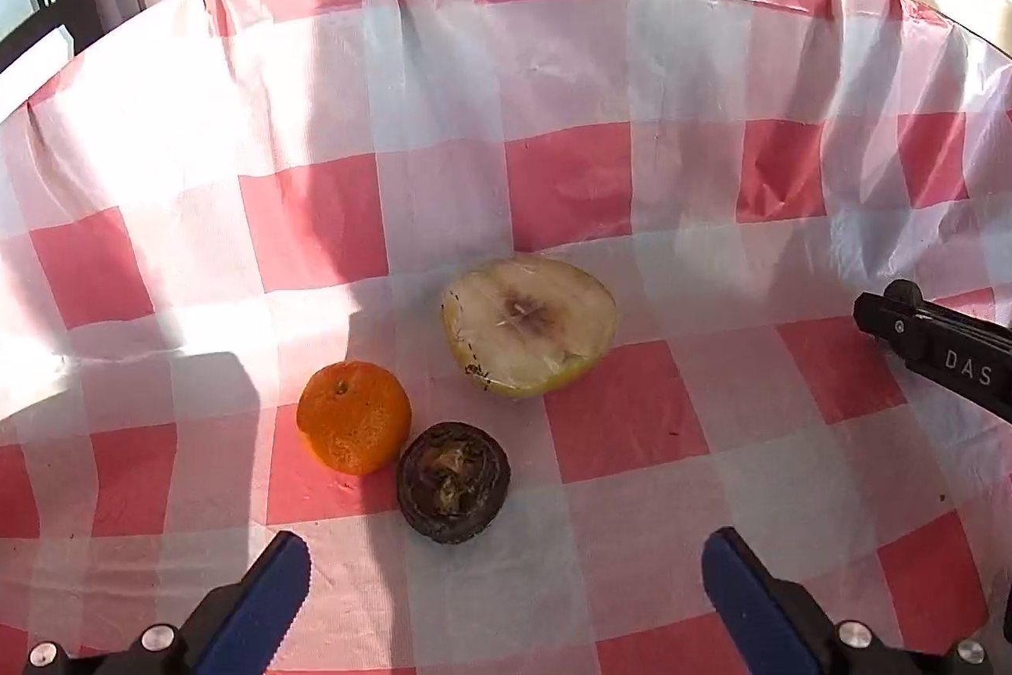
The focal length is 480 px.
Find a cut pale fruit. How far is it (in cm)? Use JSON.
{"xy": [529, 322], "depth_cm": 17.2}
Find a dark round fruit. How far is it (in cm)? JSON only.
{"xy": [451, 474], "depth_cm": 14.8}
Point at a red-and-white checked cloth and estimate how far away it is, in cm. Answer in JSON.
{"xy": [251, 192], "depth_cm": 15.1}
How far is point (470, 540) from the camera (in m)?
0.158
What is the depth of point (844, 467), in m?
0.158
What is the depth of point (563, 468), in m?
0.170
